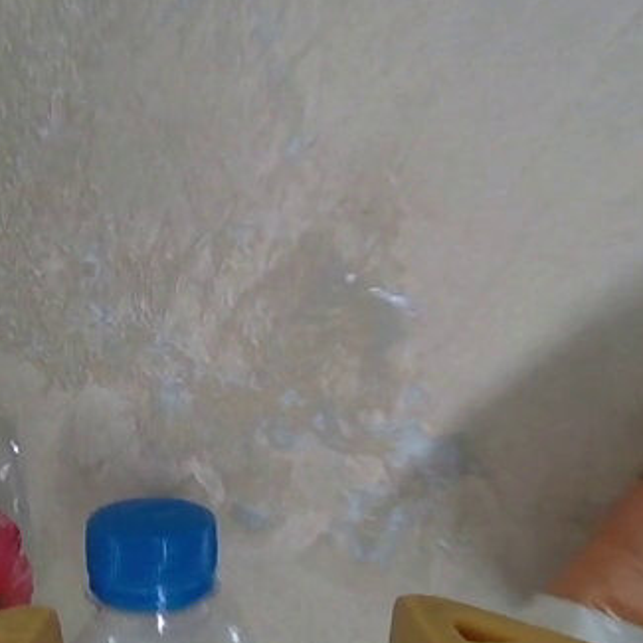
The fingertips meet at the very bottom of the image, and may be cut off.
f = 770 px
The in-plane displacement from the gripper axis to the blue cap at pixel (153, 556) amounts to 1.5 centimeters left and 4.9 centimeters down.
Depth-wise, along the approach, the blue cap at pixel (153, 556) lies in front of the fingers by 7.0 centimeters.
